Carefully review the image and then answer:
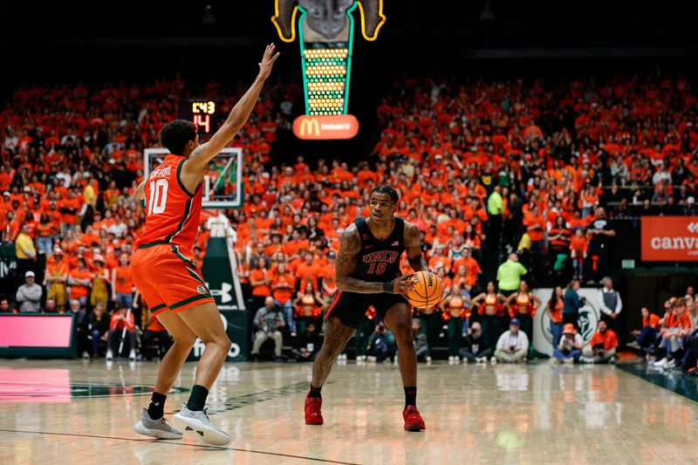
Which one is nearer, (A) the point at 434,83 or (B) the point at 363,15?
(B) the point at 363,15

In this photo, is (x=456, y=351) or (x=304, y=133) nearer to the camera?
(x=456, y=351)

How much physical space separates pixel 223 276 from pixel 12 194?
26.0 feet

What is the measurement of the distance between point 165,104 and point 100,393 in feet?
63.3

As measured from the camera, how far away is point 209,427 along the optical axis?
6207mm

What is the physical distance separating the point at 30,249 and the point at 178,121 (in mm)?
14356

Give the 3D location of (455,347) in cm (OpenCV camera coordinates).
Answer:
(211, 227, 1816)

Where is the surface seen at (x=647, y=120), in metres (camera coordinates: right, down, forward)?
(8.00, -2.99, 24.64)

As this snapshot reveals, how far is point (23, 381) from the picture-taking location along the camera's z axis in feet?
40.2

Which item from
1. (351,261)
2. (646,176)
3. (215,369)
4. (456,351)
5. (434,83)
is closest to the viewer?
(215,369)

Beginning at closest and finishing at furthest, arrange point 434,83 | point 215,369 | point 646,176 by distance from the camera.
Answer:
1. point 215,369
2. point 646,176
3. point 434,83

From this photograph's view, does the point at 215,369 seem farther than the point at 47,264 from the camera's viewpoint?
No

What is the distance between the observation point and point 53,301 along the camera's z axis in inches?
726

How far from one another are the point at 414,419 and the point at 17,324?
12.8m

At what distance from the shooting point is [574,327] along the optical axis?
1788cm

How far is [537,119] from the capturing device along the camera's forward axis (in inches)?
1027

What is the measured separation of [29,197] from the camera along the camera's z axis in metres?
22.5

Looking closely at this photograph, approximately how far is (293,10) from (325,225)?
4.81 meters

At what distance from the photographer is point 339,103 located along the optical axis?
70.5ft

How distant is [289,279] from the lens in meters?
18.6

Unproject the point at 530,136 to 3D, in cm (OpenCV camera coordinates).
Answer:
(481, -255, 2445)

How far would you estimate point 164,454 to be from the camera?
233 inches

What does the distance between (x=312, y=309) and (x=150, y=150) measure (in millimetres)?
4433
